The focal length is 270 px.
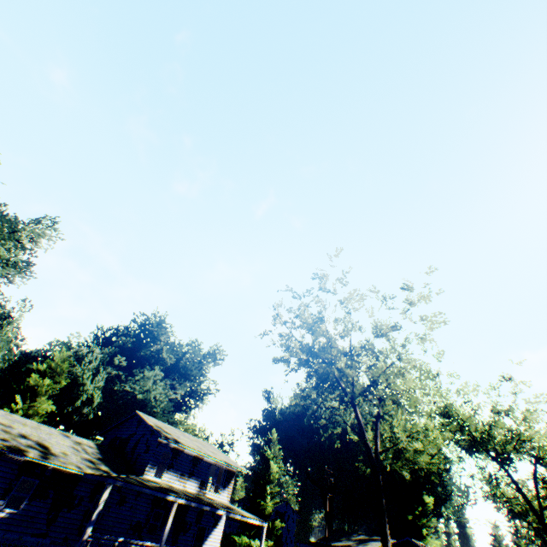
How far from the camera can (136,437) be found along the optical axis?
84.6 ft

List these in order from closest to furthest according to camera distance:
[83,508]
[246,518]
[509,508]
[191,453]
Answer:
[83,508]
[246,518]
[191,453]
[509,508]

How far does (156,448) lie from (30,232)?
122ft

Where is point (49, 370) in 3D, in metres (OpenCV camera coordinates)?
(-25.70, 11.16, 31.45)

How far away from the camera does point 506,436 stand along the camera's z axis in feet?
120

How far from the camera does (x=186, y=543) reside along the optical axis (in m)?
22.9

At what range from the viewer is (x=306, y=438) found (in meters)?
64.6

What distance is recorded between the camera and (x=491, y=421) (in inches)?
1480

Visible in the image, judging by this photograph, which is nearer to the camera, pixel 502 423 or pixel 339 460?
pixel 502 423

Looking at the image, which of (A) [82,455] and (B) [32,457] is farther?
(A) [82,455]

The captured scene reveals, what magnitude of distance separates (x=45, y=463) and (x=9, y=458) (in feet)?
6.56

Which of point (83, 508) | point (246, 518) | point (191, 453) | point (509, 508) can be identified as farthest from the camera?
point (509, 508)

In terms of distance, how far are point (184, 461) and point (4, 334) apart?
87840 mm

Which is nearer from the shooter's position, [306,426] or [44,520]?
[44,520]

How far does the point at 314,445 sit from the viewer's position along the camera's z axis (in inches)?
2409

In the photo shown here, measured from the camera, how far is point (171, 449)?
953 inches

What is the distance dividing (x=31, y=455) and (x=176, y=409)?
27.6m

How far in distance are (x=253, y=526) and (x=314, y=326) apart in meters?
44.2

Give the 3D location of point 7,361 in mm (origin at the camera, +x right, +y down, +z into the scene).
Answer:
(-42132, 13864, 43281)

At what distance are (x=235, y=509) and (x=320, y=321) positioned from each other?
58.2ft

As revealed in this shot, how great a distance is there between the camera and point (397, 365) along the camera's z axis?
72.9ft

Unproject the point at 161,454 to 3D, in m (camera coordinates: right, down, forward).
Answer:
(-9.57, 15.51, 23.47)

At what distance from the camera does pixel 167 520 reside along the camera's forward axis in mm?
17844
